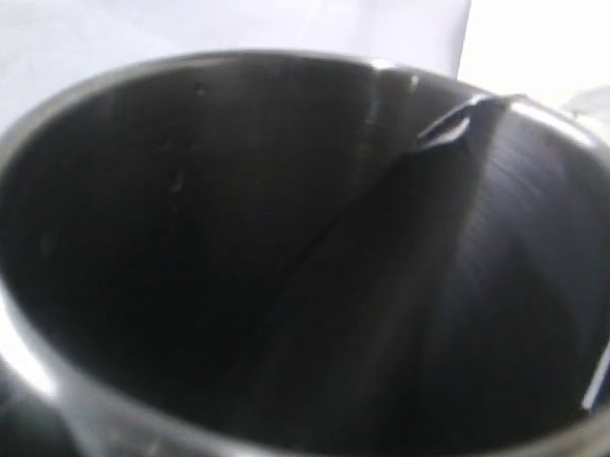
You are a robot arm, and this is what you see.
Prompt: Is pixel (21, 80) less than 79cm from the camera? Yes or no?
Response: Yes.

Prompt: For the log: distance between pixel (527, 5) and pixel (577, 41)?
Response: ~8.6cm

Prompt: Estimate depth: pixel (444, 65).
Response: About 51.1cm from the camera.

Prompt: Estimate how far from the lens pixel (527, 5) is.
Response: Roughly 44.4cm from the viewpoint.

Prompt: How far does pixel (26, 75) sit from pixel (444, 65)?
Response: 37.6cm or so.

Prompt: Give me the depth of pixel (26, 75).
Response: 37.3cm or so.

